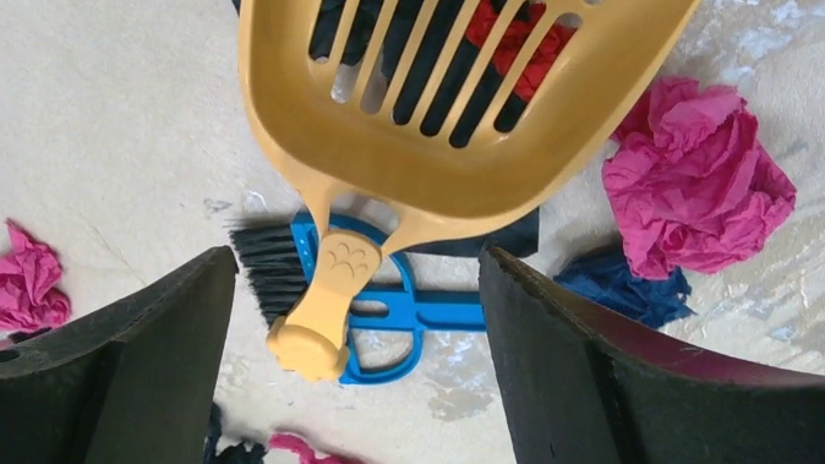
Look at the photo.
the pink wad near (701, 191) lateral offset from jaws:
right by 3.8 inches
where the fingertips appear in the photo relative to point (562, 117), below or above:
below
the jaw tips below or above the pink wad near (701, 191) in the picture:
below
